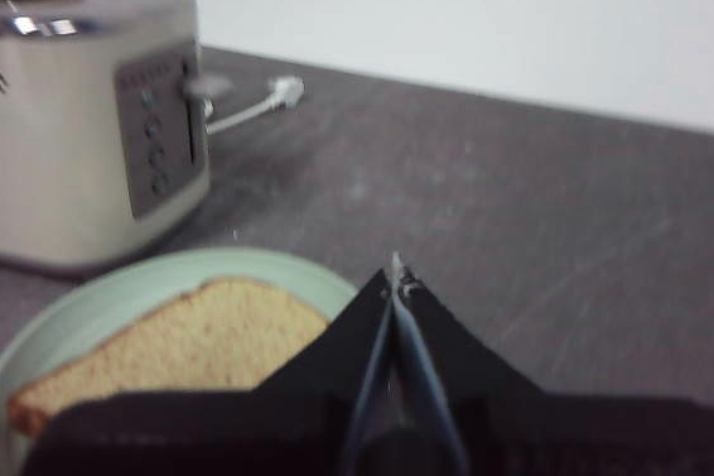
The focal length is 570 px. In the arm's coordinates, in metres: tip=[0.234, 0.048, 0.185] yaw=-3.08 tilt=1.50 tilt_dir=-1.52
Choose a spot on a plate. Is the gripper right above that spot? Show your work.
Plate: pixel (97, 308)
Going straight down, the gripper lands: below the image
Gap right in the image ≈ -0.158 m
Gap up in the image ≈ 0.165 m
Image right, in the arm's axes = (cos(yaw), sin(yaw)) = (cos(-3.08), sin(-3.08)) = (-0.998, -0.062)
Image up, in the arm's axes = (-sin(yaw), cos(yaw)) = (0.062, -0.998)
Move = gap right × image right + gap up × image up = -0.158 × (-0.998, -0.062) + 0.165 × (0.062, -0.998) = (0.168, -0.155) m
New position = tip + move = (0.234, 0.048) + (0.168, -0.155) = (0.402, -0.107) m
Distance to move = √(0.168² + (-0.155)²) = 0.229 m
Lined up (within 0.02 m)? 0.229 ≥ 0.02, so no
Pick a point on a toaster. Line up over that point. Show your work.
Toaster: pixel (97, 150)
Going straight down, the gripper lands: below the image
Gap right in the image ≈ -0.167 m
Gap up in the image ≈ 0.201 m
Image right, in the arm's axes = (cos(yaw), sin(yaw)) = (cos(-3.08), sin(-3.08)) = (-0.998, -0.062)
Image up, in the arm's axes = (-sin(yaw), cos(yaw)) = (0.062, -0.998)
Move = gap right × image right + gap up × image up = -0.167 × (-0.998, -0.062) + 0.201 × (0.062, -0.998) = (0.179, -0.190) m
New position = tip + move = (0.234, 0.048) + (0.179, -0.190) = (0.413, -0.142) m
Distance to move = √(0.179² + (-0.190)²) = 0.261 m
Already lined up (within 0.02 m)? 0.261 ≥ 0.02, so no
